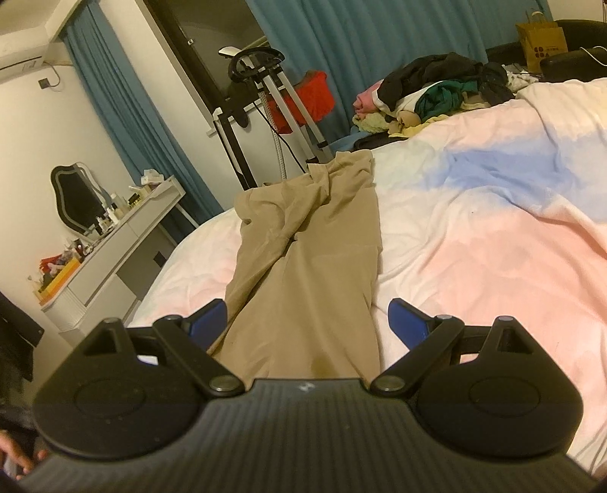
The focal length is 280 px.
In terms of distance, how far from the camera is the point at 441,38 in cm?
107.4

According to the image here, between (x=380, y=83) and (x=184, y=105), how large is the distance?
1.27 m

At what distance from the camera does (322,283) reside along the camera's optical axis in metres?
0.32

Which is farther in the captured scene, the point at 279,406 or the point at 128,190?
the point at 128,190

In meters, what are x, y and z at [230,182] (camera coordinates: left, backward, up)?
(0.550, -1.903, 0.386)

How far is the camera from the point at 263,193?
1.832 feet

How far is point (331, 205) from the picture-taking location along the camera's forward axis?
0.46 metres

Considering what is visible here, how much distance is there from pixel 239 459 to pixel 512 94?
1.25 meters

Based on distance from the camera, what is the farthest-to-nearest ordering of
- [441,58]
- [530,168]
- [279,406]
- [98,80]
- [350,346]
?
[98,80], [441,58], [530,168], [350,346], [279,406]

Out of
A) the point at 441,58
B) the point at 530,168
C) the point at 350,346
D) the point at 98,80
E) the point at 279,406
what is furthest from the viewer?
the point at 98,80

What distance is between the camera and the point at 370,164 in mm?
498

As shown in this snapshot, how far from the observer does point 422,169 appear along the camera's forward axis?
17.00 inches

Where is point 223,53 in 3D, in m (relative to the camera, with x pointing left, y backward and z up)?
(0.345, -0.928, 0.744)

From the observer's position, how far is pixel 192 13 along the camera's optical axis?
1323 millimetres

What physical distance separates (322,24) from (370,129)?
2.168ft

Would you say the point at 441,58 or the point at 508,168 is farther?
the point at 441,58

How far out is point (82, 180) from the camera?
4.464ft

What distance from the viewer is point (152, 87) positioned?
5.067 feet

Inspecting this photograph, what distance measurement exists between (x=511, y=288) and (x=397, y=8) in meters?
1.50

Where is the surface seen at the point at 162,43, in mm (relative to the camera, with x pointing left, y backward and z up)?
(994, -1383, 1321)

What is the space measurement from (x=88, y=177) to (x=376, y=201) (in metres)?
1.89

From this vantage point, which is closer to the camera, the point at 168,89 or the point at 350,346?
the point at 350,346

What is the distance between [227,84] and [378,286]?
5.986 ft
